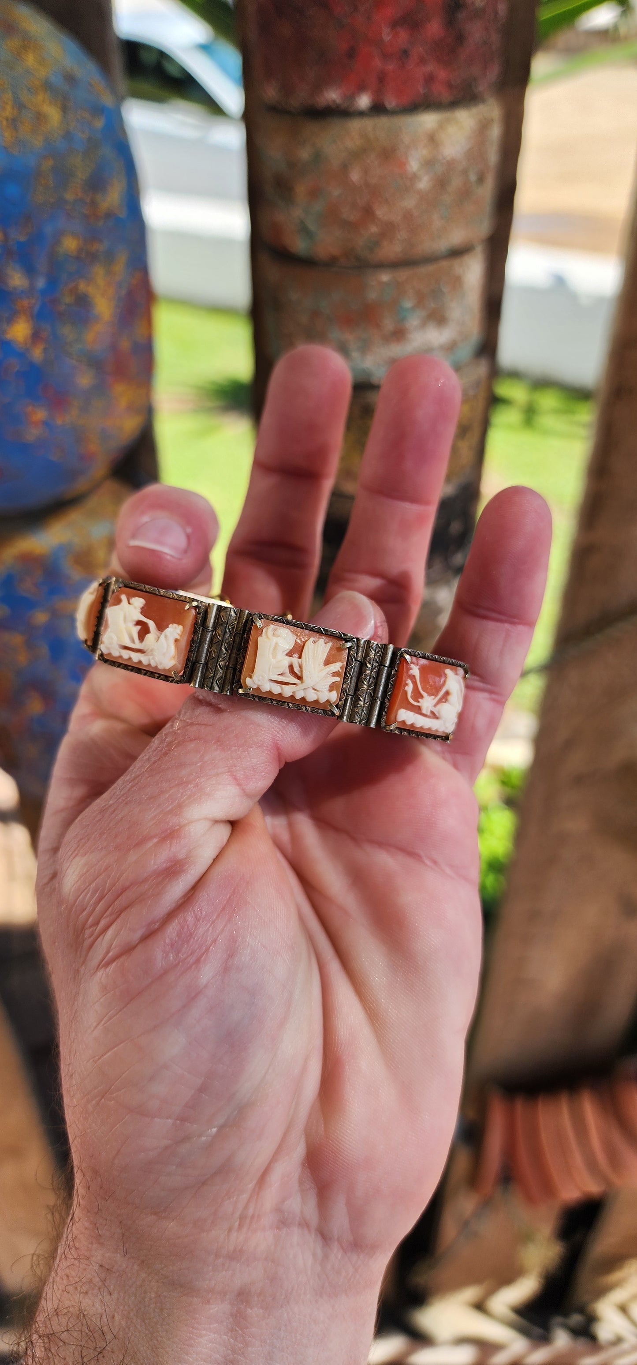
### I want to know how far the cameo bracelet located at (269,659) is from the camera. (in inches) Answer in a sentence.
Measured from the camera, the cameo bracelet located at (269,659) is 8.9 in away.

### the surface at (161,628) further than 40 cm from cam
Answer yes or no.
No

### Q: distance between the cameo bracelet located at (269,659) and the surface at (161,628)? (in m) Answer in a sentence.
The real-world distance between the cameo bracelet located at (269,659) and the surface at (161,628) is approximately 0.026 m.

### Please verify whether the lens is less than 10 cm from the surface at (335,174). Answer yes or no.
No

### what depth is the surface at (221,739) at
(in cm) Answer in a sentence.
From the lens, the surface at (221,739) is about 22.6 cm away.

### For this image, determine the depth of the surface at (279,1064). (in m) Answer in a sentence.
The surface at (279,1064) lies at roughly 0.237 m from the camera.

